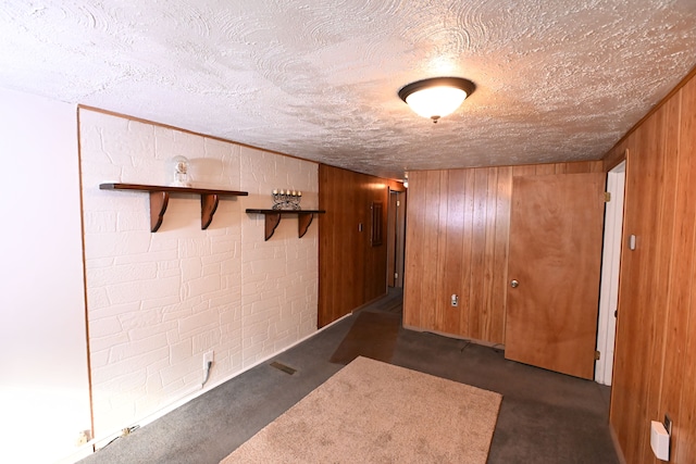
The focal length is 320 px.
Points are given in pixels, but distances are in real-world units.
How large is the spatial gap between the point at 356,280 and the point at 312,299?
113 cm

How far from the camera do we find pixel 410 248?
4426 mm

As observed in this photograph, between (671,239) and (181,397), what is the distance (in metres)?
3.30

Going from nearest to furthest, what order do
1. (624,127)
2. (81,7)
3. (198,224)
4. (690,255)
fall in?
(81,7), (690,255), (624,127), (198,224)

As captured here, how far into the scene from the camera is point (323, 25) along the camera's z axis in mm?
1053

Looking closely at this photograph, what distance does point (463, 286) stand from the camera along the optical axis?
13.4ft

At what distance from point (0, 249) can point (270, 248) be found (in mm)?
1959

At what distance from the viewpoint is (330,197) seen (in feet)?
13.9

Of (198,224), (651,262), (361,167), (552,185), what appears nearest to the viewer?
(651,262)

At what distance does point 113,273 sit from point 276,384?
5.38 feet

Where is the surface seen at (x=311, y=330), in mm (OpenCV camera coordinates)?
(-455, 1237, 4020)

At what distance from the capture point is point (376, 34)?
1099mm

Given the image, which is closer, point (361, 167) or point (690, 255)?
point (690, 255)

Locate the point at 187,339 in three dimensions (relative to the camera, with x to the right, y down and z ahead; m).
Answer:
(-1.30, 0.87, 2.61)

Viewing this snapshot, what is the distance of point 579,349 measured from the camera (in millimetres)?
3203

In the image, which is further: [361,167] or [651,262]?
[361,167]

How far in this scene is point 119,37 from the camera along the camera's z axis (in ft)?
3.76

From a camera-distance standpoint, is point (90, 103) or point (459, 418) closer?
point (90, 103)

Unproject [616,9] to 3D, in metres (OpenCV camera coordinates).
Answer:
(0.78, -0.65, 0.93)

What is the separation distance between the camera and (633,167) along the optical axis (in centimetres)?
212

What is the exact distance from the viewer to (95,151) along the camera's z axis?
2.03m

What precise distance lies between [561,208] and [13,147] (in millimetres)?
4198

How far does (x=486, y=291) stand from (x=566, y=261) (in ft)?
3.18
